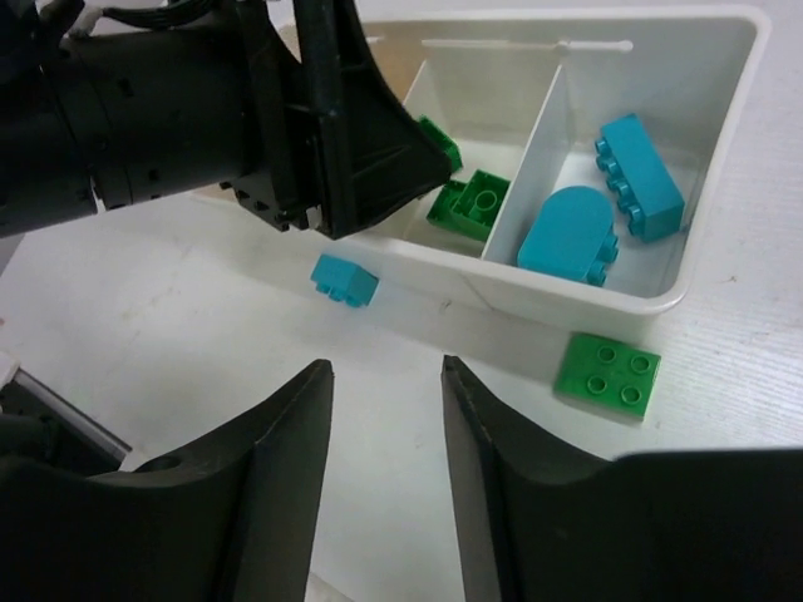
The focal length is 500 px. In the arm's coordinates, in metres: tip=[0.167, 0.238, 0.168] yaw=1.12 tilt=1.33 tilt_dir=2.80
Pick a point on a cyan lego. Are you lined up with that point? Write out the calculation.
Cyan lego: at (629, 157)
Spot straight below the gripper: (508, 442)
Offset right in the picture ≈ 0.090 m
Offset up in the picture ≈ 0.135 m
Picture right, in the arm's axes = (cos(yaw), sin(yaw)) = (cos(1.12), sin(1.12)) = (0.436, 0.900)
Picture up, in the arm's axes = (-sin(yaw), cos(yaw)) = (-0.900, 0.436)
Move = offset right × picture right + offset up × picture up = 0.090 × (0.436, 0.900) + 0.135 × (-0.900, 0.436) = (-0.082, 0.140) m
Goal = tip + move = (0.167, 0.238) + (-0.082, 0.140) = (0.085, 0.378) m
Distance to move = √((-0.082)² + 0.140²) = 0.162 m
Lined up (within 0.02 m)? 0.162 ≥ 0.02, so no
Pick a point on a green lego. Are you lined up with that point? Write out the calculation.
Green lego: at (609, 373)
Spot straight below the gripper: (508, 442)
Offset right in the picture ≈ 0.058 m
Offset up in the picture ≈ 0.026 m
Picture right, in the arm's axes = (cos(yaw), sin(yaw)) = (cos(1.12), sin(1.12)) = (0.436, 0.900)
Picture up, in the arm's axes = (-sin(yaw), cos(yaw)) = (-0.900, 0.436)
Move = offset right × picture right + offset up × picture up = 0.058 × (0.436, 0.900) + 0.026 × (-0.900, 0.436) = (0.002, 0.064) m
Goal = tip + move = (0.167, 0.238) + (0.002, 0.064) = (0.169, 0.302) m
Distance to move = √(0.002² + 0.064²) = 0.064 m
Lined up (within 0.02 m)? 0.064 ≥ 0.02, so no
